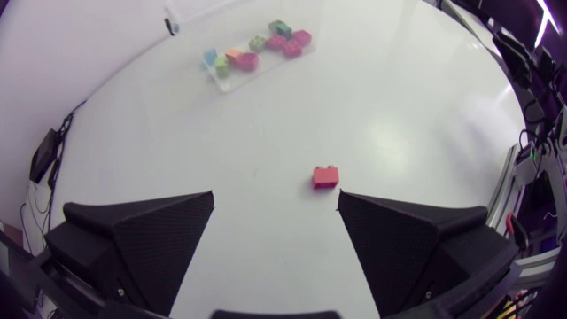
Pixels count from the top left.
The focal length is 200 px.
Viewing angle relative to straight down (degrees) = 23
